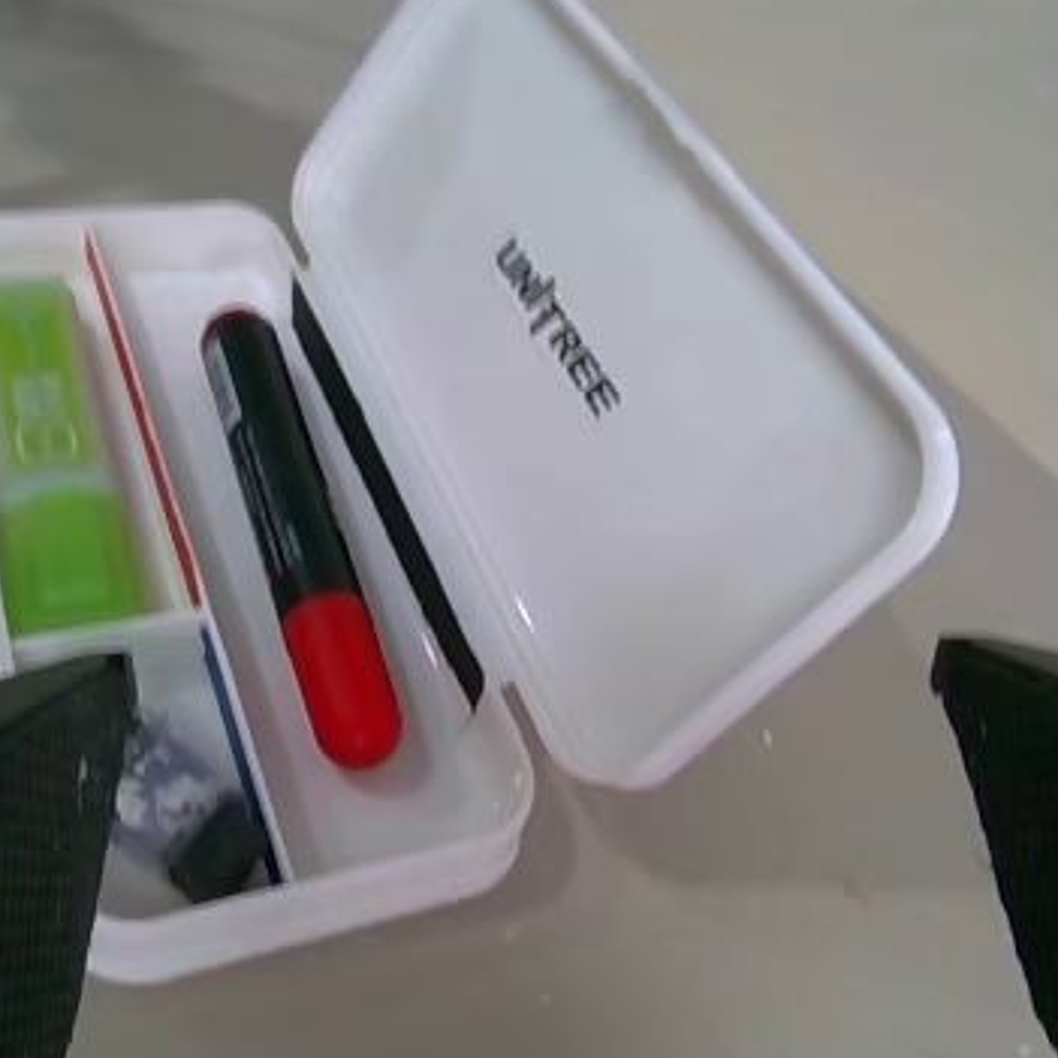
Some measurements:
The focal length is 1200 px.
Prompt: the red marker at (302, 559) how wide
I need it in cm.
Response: ~1.7cm

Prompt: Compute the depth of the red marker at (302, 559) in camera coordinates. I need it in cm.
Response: ~24.9cm

